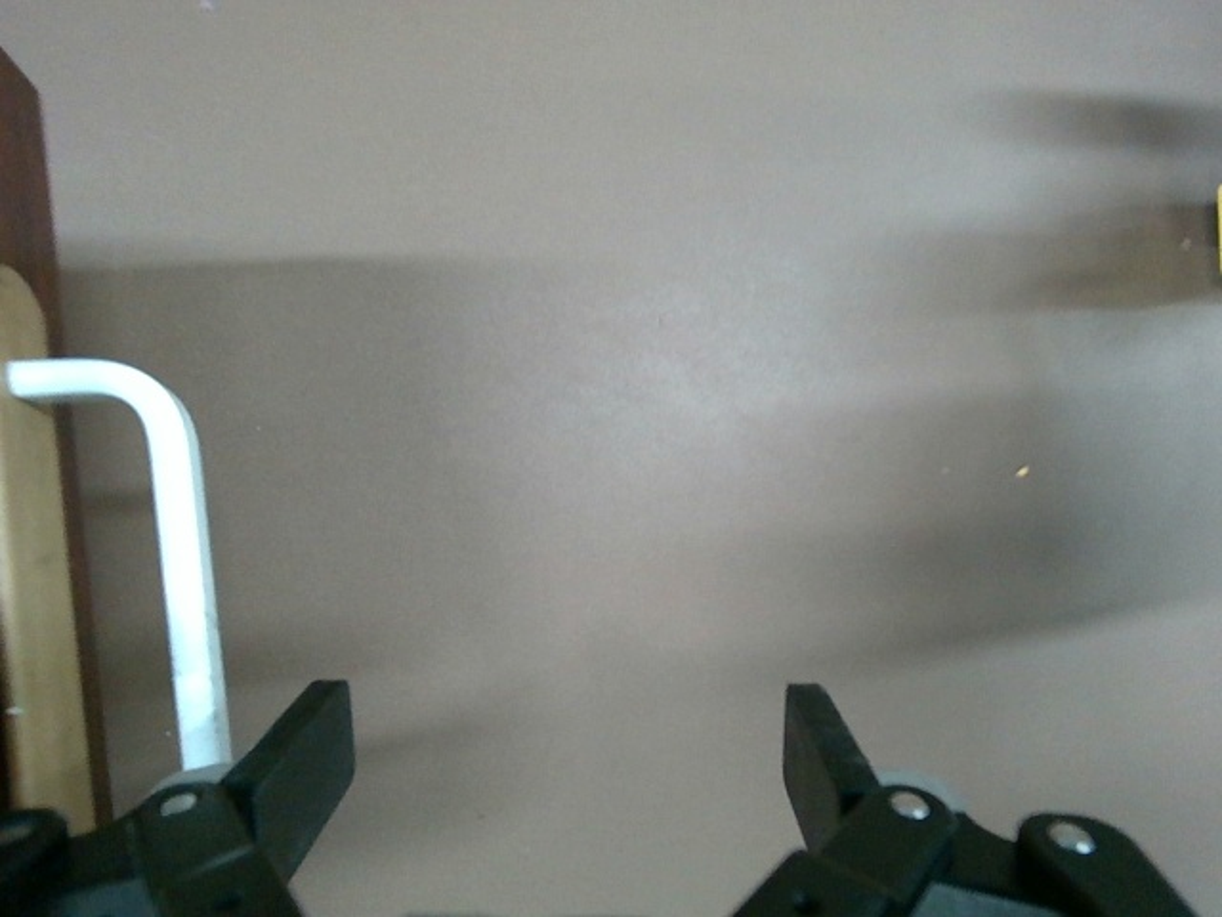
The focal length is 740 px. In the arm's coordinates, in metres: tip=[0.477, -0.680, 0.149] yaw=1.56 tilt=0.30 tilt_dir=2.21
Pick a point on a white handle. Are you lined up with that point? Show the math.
White handle: at (35, 381)
Spot straight below the gripper: (505, 645)
Error right in the image: about -0.109 m
Error up in the image: about 0.080 m
Image right, in the arm's axes = (cos(yaw), sin(yaw)) = (cos(1.56), sin(1.56)) = (0.011, 1.000)
Image up, in the arm's axes = (-sin(yaw), cos(yaw)) = (-1.000, 0.011)
Move = error right * image right + error up * image up = -0.109 * (0.011, 1.000) + 0.080 * (-1.000, 0.011) = (-0.081, -0.108) m
Target = tip + move = (0.477, -0.680) + (-0.081, -0.108) = (0.396, -0.788) m
Distance to move = sqrt((-0.081)^2 + (-0.108)^2) = 0.135 m
Lined up (within 0.02 m)? 0.135 >= 0.02, so no
